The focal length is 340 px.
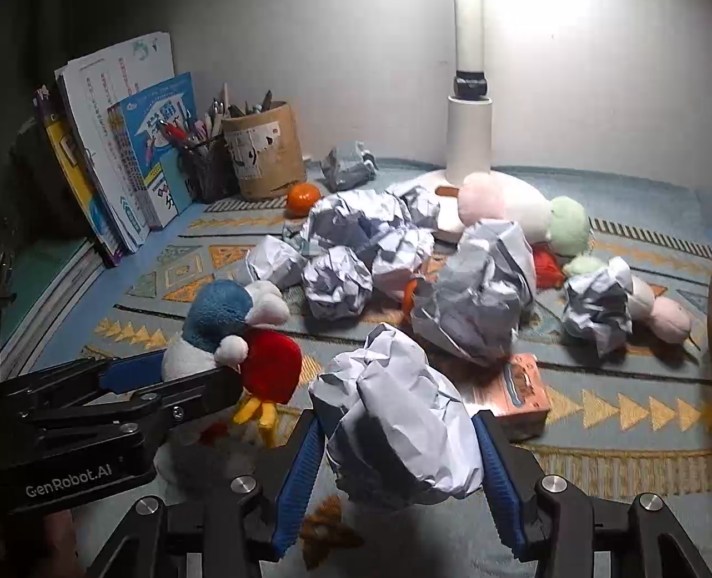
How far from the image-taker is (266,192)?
431 millimetres

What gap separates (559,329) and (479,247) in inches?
3.99

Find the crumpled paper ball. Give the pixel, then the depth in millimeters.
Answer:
(396, 425), 86 millimeters

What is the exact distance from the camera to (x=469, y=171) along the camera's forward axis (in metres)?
0.344

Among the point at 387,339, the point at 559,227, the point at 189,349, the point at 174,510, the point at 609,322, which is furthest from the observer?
the point at 559,227

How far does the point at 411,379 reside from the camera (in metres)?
0.104

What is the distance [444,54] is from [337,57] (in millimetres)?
134

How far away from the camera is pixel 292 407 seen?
202 millimetres

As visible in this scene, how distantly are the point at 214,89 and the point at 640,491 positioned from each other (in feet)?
2.157

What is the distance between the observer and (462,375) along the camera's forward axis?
0.178m

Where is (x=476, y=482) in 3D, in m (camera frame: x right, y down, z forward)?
(0.035, 0.057, 0.085)

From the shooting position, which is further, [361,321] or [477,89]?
[477,89]

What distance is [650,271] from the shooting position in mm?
244

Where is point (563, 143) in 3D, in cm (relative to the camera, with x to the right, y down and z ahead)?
(25.1, -19.3, 34.5)

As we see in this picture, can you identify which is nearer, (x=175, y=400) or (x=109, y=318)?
(x=175, y=400)

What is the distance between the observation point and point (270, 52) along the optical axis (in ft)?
1.259

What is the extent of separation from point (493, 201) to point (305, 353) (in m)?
0.181

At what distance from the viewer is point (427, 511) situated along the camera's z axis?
142mm
